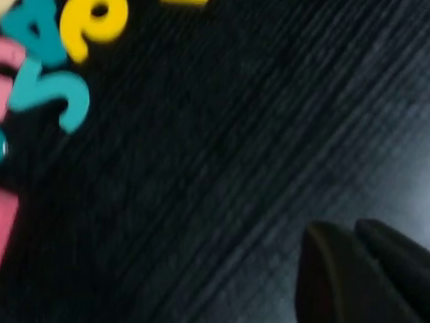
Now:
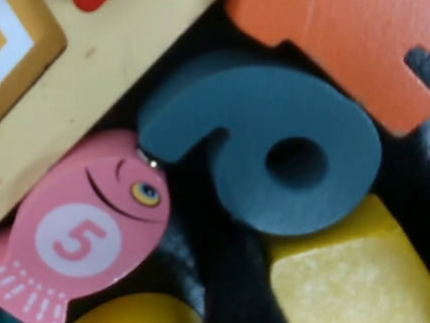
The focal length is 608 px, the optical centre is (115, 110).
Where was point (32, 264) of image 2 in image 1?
out of view
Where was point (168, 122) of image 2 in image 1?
out of view
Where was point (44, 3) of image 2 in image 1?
out of view
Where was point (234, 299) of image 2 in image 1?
on the gripper
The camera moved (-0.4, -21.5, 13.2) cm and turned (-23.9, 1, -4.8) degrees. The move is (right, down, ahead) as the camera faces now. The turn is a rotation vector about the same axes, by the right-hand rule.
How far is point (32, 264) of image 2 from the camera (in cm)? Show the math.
Match in image 1: out of view, so can't triangulate
Depth by eye: about 10.7 cm
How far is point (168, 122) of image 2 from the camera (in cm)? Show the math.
Match in image 1: out of view, so can't triangulate
Depth by eye: about 9.7 cm
